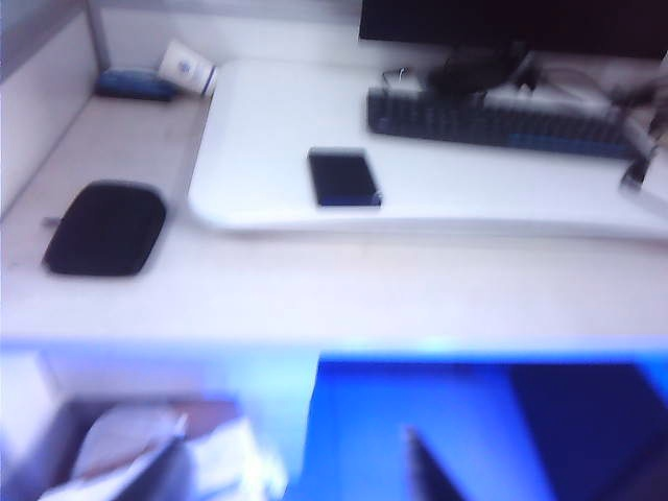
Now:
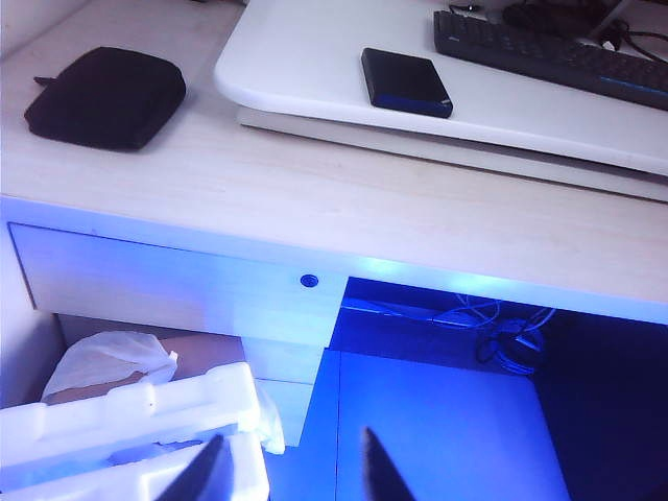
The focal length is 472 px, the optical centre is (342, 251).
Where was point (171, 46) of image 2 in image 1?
[148, 160]
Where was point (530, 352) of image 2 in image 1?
hidden
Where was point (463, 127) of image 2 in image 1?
[394, 214]
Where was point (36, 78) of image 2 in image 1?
[45, 219]
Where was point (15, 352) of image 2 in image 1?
[49, 436]
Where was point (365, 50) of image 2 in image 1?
[310, 153]
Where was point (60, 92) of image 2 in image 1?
[67, 235]
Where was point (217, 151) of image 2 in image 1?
[199, 261]
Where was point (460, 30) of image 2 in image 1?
[390, 109]
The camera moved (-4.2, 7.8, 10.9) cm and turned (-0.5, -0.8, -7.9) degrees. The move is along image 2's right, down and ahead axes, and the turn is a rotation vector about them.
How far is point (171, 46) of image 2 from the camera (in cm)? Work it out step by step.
Same point in image 1: (148, 160)
Lens distortion: small
With the camera's turn undone = (148, 160) rotated by (0.5, 0.8, 7.9) degrees = (170, 131)
Parallax in y = 131 - 46 = 85 px
Pixels from centre = 131 - 251 = -120 px
Depth = (focal length · move down - pixels from centre · move ahead) / parallax = (472 · 7.8 - (-120) · 10.9) / 85 = (3681.6 - (-1308)) / 85 = 4989.6 / 85 = 58.7 cm
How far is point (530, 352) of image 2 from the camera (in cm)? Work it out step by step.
Same point in image 1: hidden, so can't triangulate
Depth ≈ 126.4 cm
